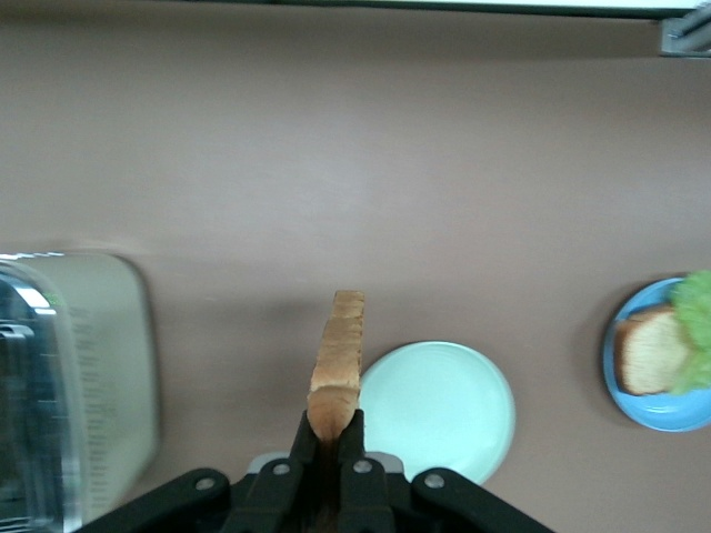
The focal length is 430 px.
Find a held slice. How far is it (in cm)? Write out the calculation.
Location: (339, 361)
Endpoints: (316, 363), (360, 369)
Size in pixels = √((360 - 316)² + (369 - 363)²) = 44 px
Physical size ≈ 1.7 cm
Depth = focal length · physical size / size in pixels = 430 · 1.7 / 44 = 16.6 cm
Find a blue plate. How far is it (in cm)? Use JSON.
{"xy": [658, 414], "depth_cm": 55.4}
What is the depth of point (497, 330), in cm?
53.8
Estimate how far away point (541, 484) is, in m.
0.560
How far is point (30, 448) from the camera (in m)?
0.313
